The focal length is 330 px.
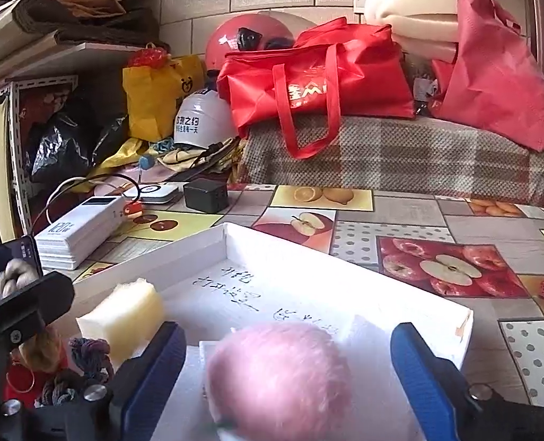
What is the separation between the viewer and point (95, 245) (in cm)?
37.9

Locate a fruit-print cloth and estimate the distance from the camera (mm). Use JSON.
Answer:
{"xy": [450, 266], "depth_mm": 315}

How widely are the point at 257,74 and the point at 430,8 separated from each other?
0.415m

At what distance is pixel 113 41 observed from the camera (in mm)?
743

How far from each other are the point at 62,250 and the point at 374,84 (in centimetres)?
59.2

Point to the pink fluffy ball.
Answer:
(281, 388)

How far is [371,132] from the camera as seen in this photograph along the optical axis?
0.619m

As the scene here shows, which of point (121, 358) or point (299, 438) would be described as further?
point (121, 358)

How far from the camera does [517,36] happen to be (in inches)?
18.28

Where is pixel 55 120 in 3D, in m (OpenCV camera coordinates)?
(-0.703, -0.332, 0.857)

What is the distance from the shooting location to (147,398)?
7.6cm

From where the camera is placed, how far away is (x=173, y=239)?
40.8cm

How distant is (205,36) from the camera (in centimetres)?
96.3

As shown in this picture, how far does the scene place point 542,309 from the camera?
0.226 meters

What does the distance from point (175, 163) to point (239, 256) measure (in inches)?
22.38

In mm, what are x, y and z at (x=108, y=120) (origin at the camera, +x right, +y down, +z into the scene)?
(-492, -305, 869)

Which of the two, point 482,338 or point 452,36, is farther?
point 452,36

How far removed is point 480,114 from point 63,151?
3.510 ft
